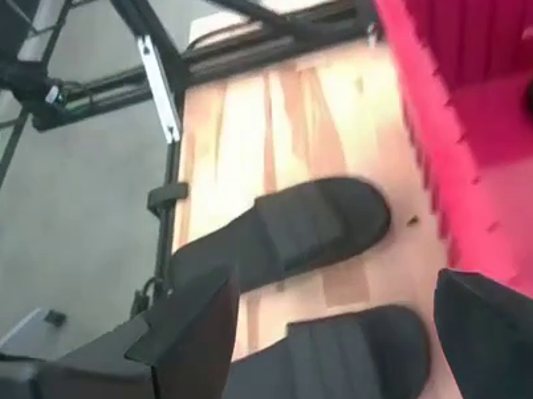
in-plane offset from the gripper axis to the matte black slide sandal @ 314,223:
Right by 1.1 centimeters; down by 12.2 centimeters.
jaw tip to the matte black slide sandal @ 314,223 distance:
33.5 centimeters.
